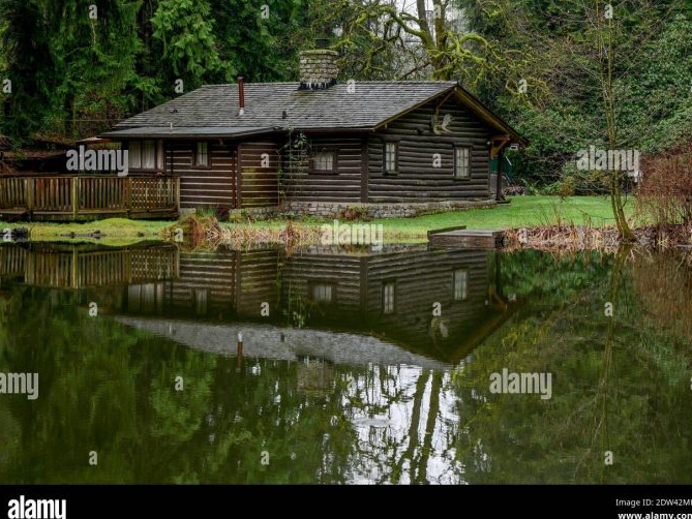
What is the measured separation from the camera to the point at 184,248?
26181 mm

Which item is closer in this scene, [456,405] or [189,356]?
[456,405]

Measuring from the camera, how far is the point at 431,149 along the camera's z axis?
120ft

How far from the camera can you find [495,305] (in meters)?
15.9

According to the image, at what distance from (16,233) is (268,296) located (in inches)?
569

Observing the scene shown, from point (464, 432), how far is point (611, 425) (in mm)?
1339

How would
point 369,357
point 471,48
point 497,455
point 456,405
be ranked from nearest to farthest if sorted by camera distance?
point 497,455
point 456,405
point 369,357
point 471,48

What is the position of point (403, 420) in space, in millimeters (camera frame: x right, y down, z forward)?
(518, 1440, 8962)

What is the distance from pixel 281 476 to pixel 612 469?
2516 millimetres

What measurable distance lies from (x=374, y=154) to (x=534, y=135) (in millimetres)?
16817

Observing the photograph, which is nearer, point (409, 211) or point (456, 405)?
point (456, 405)

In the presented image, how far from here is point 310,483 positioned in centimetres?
724

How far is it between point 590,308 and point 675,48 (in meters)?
33.7

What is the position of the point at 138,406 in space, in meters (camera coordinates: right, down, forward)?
(-1.93, 1.37, 9.31)

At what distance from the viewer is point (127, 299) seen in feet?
53.9

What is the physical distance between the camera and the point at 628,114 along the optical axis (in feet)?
151

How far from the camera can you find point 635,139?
2966 centimetres

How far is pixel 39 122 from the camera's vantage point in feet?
113

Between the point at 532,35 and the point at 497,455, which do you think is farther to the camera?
the point at 532,35

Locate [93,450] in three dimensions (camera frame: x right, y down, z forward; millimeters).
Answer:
(-1991, 1506, 7914)

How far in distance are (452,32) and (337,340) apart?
35.6 meters

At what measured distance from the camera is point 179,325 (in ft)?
45.9

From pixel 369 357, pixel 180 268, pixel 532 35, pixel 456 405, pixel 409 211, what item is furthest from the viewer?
pixel 532 35
